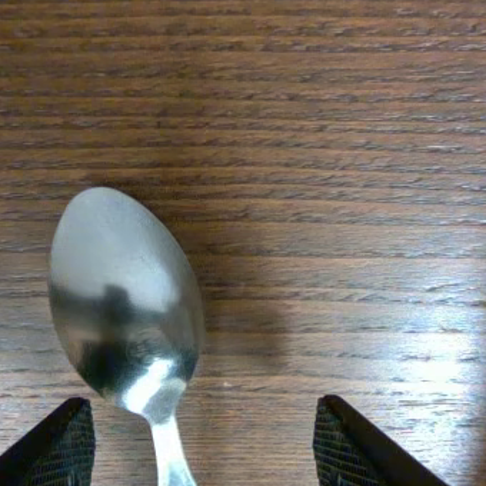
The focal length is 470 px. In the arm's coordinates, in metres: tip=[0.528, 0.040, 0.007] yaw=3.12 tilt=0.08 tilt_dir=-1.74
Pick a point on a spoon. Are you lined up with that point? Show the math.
Spoon: at (125, 292)
Spot straight below the gripper: (202, 382)
Offset right in the picture ≈ -0.015 m
Offset up in the picture ≈ 0.028 m
Picture right, in the arm's axes = (cos(yaw), sin(yaw)) = (cos(3.12), sin(3.12)) = (-1.000, 0.022)
Picture up, in the arm's axes = (-sin(yaw), cos(yaw)) = (-0.022, -1.000)
Move = offset right · picture right + offset up · picture up = -0.015 · (-1.000, 0.022) + 0.028 · (-0.022, -1.000) = (0.014, -0.028) m
New position = tip + move = (0.528, 0.040) + (0.014, -0.028) = (0.542, 0.012) m
Length of the move = √(0.014² + (-0.028)²) = 0.031 m
Lined up (within 0.02 m)? 0.031 ≥ 0.02, so no
